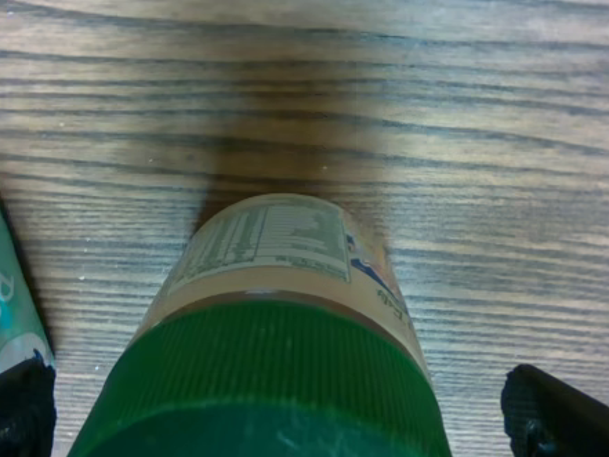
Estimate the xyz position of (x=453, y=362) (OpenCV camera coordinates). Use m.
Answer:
(0.052, 0.047, 0.158)

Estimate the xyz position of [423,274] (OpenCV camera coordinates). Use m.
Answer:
(0.038, 0.014, 0.144)

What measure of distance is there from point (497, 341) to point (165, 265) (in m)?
0.11

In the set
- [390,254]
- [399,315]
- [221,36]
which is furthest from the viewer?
[390,254]

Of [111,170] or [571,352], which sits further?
[571,352]

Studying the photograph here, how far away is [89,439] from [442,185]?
0.11 m

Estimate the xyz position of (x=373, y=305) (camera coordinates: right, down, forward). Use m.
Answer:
(0.013, 0.014, 0.085)

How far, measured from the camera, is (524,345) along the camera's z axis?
0.15 metres

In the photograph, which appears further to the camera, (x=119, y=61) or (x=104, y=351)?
(x=104, y=351)

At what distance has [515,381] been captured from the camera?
93mm

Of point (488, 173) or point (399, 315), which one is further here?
point (488, 173)

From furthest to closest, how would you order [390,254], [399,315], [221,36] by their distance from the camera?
1. [390,254]
2. [221,36]
3. [399,315]

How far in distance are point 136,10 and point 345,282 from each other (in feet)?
0.30

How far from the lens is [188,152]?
13.0cm

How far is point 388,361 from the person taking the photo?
0.07 meters

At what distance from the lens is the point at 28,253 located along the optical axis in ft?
0.47

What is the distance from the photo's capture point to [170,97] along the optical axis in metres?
0.12

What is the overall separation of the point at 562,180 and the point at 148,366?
0.404 feet

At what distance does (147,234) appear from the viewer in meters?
0.14

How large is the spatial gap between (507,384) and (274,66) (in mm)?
96

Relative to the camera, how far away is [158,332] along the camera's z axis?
77 millimetres

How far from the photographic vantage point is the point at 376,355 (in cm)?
7.2
